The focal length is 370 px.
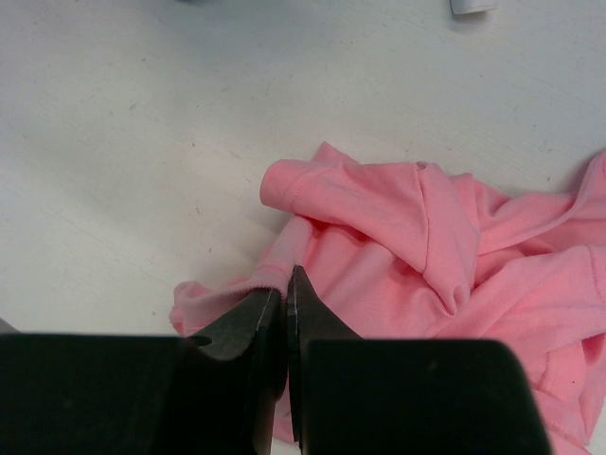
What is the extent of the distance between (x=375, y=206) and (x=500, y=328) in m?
0.10

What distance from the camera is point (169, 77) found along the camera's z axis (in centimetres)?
32.1

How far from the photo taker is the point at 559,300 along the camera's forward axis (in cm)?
22.2

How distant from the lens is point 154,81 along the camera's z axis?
32.1 centimetres

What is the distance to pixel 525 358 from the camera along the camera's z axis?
215 millimetres

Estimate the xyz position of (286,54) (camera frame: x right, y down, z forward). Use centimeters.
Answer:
(-1.4, -15.3, 31.6)

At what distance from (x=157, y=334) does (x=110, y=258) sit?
7.3 cm

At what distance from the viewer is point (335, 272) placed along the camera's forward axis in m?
0.22

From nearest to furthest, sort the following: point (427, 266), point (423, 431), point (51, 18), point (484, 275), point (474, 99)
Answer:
point (423, 431)
point (427, 266)
point (484, 275)
point (474, 99)
point (51, 18)

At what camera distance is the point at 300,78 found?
1.021ft

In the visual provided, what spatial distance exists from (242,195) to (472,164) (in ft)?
0.60

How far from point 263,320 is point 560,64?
33.8cm

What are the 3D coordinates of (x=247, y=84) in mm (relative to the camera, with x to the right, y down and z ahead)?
(-47, -126, 314)

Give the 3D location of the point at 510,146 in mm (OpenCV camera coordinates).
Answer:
(163, -68, 288)

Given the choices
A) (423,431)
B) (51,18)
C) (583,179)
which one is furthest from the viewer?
(51,18)

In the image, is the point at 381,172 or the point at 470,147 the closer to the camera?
the point at 381,172

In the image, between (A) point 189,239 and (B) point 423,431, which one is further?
(A) point 189,239

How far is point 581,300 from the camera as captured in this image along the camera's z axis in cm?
22.3

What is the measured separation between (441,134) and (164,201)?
0.756 ft

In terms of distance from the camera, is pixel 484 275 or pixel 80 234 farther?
pixel 80 234

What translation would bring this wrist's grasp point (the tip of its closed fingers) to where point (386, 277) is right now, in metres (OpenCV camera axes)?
(0.056, 0.009, 0.070)

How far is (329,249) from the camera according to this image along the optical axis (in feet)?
0.73

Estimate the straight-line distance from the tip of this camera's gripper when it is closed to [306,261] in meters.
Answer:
0.07

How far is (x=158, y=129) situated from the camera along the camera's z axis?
1.029 ft

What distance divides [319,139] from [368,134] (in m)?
0.04

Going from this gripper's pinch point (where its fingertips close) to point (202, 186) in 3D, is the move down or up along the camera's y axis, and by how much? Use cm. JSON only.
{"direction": "up", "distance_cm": 5.5}

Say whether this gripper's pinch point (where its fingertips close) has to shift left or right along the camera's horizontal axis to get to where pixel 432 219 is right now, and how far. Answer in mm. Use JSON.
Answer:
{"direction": "right", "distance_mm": 82}
